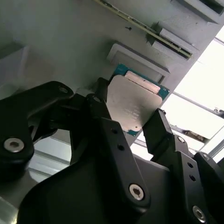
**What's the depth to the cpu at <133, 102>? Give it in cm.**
Roughly 14.6 cm from the viewpoint.

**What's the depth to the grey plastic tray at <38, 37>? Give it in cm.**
Roughly 16.5 cm from the viewpoint.

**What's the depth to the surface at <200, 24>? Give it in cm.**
Roughly 15.1 cm from the viewpoint.

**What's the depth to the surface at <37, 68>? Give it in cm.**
Roughly 18.1 cm from the viewpoint.

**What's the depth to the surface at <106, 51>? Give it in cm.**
Roughly 16.8 cm from the viewpoint.

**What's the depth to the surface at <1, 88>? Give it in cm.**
Roughly 19.5 cm from the viewpoint.

